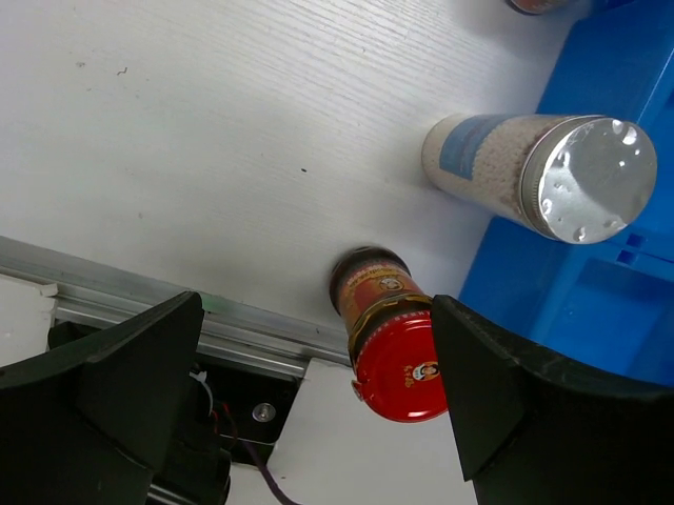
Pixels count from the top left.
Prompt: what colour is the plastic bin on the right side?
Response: the plastic bin is blue.

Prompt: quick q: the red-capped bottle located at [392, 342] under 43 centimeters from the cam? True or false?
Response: true

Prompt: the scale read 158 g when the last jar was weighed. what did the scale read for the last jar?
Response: 158 g

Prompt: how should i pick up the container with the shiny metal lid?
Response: grip its sides gently and keep it upright

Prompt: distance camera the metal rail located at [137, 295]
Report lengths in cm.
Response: 32.5

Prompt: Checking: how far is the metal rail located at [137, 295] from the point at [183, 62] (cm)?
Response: 17.7

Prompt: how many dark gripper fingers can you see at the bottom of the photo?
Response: two

